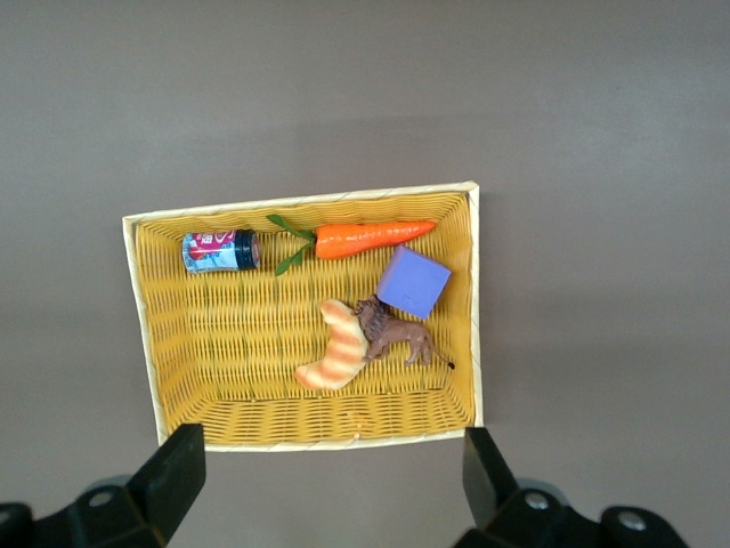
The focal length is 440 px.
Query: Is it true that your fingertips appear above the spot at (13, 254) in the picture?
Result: No
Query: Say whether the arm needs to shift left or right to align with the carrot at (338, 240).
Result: Left
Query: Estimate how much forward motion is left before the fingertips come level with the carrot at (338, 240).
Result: 14.0 inches
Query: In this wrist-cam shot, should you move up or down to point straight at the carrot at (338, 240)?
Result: Up
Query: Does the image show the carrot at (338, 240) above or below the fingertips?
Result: Above
